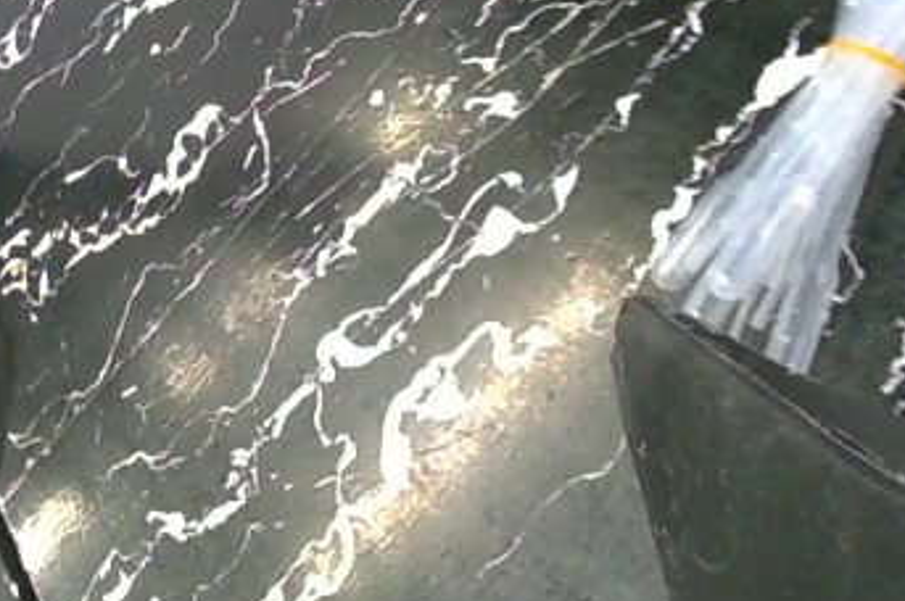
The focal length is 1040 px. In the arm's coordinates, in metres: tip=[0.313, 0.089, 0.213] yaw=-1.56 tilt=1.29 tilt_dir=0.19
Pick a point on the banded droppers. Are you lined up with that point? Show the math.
Banded droppers: pixel (829, 109)
Where the gripper would land if lowered vertically: (682, 452)
Gap right in the image ≈ 0.060 m
Gap up in the image ≈ 0.087 m
Image right, in the arm's axes = (cos(yaw), sin(yaw)) = (cos(-1.56), sin(-1.56)) = (0.011, -1.000)
Image up, in the arm's axes = (-sin(yaw), cos(yaw)) = (1.000, 0.011)
Move = gap right × image right + gap up × image up = 0.060 × (0.011, -1.000) + 0.087 × (1.000, 0.011) = (0.088, -0.059) m
Target = tip + move = (0.313, 0.089) + (0.088, -0.059) = (0.401, 0.030) m
Distance to move = √(0.088² + (-0.059)²) = 0.106 m
Lined up (within 0.02 m)? 0.106 ≥ 0.02, so no
